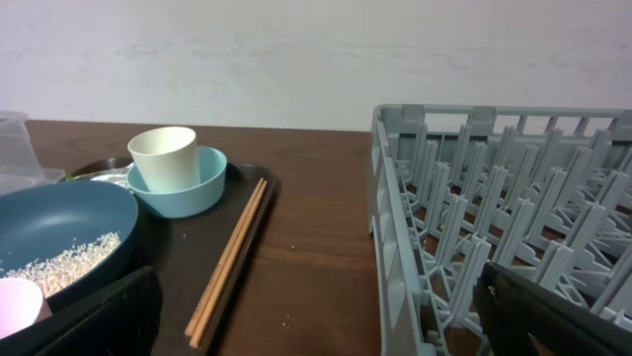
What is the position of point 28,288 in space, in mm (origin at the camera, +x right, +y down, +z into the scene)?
(-172, 68, 192)

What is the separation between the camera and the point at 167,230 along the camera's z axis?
0.37 meters

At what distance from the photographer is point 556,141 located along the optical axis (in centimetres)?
41.1

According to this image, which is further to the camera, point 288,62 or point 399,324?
point 288,62

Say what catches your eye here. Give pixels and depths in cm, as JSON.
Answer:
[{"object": "chopsticks", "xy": [227, 257], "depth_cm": 32.4}]

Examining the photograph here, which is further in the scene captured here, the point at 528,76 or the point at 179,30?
the point at 179,30

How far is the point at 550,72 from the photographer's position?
0.52 meters

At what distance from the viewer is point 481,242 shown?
0.22 meters

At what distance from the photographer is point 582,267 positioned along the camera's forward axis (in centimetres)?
29.8

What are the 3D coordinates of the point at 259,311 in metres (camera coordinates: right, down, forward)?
(-0.047, 0.118, 0.280)

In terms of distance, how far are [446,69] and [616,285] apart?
1.337ft

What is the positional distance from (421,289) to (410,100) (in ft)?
1.51

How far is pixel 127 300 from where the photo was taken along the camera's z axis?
80 mm

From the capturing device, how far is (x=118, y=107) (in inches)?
25.99

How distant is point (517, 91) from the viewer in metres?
0.54

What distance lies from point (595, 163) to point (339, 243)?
360mm

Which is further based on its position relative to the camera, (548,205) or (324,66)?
(324,66)

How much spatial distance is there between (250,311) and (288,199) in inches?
6.81
